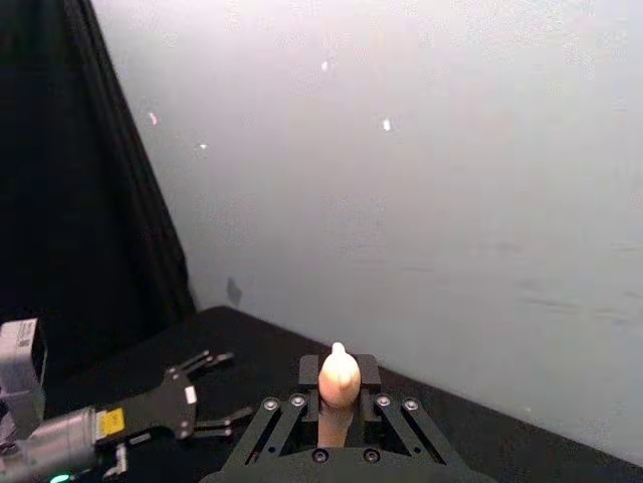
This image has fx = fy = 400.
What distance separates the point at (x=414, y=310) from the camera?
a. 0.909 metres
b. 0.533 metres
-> b.
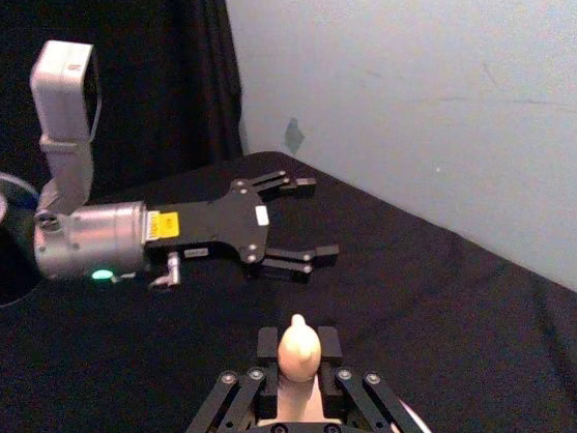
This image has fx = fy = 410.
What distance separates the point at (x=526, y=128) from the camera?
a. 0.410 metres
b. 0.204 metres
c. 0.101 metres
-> a.
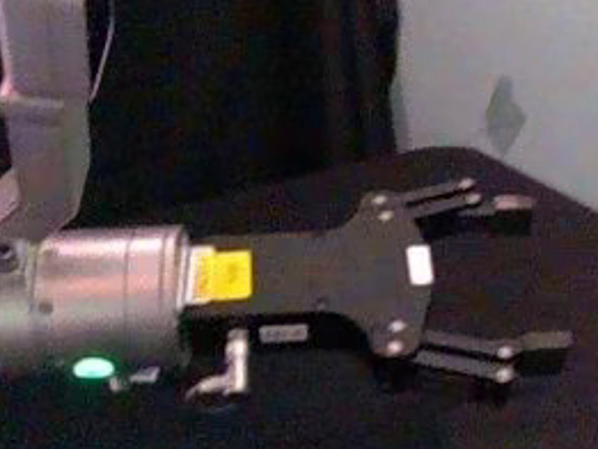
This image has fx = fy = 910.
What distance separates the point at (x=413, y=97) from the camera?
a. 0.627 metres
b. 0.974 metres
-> b.
